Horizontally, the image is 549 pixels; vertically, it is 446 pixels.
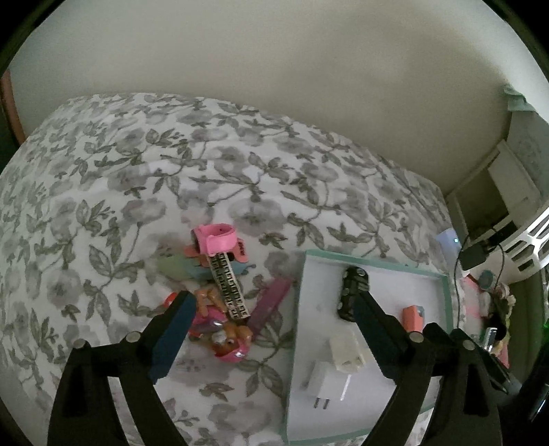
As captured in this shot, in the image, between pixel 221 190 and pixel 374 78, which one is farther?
pixel 374 78

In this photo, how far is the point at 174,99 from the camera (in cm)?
40.8

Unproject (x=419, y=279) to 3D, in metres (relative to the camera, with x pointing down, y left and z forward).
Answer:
(0.094, -0.255, 0.297)

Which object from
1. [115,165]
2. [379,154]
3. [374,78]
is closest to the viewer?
[115,165]

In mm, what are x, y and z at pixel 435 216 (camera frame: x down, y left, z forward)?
(-24, -394, 410)

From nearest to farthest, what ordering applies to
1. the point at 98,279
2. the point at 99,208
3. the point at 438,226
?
1. the point at 98,279
2. the point at 99,208
3. the point at 438,226

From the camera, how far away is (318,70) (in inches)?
14.87

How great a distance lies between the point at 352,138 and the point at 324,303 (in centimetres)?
43.3

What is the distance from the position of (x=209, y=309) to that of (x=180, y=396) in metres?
0.115

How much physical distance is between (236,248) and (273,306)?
0.078 m

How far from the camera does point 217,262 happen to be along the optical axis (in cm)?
20.8

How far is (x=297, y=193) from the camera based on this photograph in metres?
0.325

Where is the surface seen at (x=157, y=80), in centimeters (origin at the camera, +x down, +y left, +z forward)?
(-38.9, 30.9, 40.9)

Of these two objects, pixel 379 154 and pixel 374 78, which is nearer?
pixel 374 78

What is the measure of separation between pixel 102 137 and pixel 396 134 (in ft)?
2.268

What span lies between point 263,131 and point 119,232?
31.3 cm

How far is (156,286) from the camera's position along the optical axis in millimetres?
209

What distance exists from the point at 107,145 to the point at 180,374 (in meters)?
0.411

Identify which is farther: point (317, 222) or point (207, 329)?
point (317, 222)

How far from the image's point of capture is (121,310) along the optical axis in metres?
0.182

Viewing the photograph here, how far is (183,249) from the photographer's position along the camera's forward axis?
241 millimetres

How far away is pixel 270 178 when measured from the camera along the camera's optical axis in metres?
0.326

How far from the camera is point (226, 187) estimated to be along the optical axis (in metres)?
0.287
